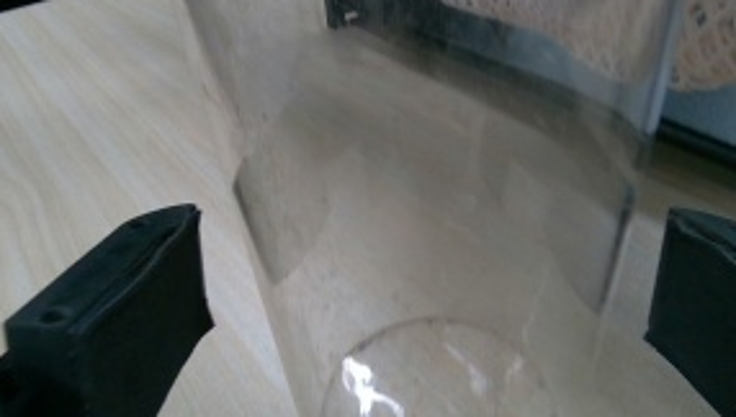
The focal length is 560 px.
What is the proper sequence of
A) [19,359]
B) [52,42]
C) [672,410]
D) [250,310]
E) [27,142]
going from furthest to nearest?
[52,42], [27,142], [250,310], [672,410], [19,359]

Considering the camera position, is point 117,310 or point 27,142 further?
point 27,142

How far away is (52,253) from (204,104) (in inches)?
4.33

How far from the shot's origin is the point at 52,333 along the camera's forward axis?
6.2 cm

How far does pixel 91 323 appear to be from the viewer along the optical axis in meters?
0.065

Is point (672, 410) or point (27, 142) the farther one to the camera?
point (27, 142)

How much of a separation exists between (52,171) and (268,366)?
0.157 meters

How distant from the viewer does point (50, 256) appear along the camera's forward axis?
208mm

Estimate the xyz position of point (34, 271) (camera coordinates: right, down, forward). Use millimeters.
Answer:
(-120, 23, 202)

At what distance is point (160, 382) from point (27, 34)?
1.297 ft

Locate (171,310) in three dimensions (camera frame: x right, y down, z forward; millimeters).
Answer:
(-30, 15, 86)

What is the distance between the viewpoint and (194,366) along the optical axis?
0.166 m

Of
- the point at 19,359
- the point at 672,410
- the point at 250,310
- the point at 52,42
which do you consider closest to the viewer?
the point at 19,359

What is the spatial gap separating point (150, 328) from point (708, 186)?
20.5cm

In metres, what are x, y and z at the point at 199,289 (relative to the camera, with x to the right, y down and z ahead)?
(-0.029, 0.014, 0.098)

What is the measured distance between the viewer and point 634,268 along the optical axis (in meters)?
0.181

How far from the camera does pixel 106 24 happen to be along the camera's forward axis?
389mm

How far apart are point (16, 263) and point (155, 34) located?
21.0 cm

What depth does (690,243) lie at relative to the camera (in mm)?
87

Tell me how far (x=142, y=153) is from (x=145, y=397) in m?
0.198

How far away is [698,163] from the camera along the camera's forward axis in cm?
21.8

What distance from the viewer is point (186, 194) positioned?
23.0cm

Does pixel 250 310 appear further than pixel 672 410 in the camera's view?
Yes
